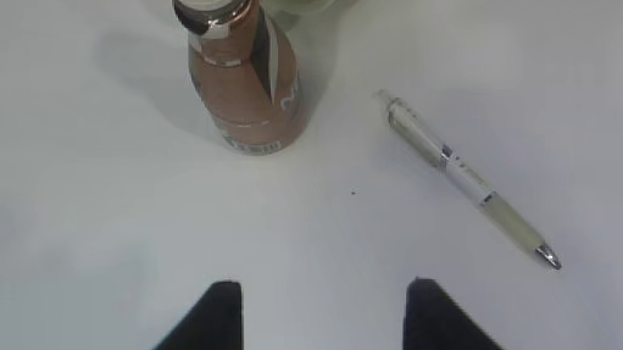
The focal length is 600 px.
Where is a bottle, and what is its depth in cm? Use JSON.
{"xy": [242, 56], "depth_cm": 27.7}
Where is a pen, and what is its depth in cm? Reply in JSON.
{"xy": [404, 121], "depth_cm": 37.6}
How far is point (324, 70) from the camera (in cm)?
39.5
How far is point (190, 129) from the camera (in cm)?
38.9
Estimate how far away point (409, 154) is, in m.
0.372
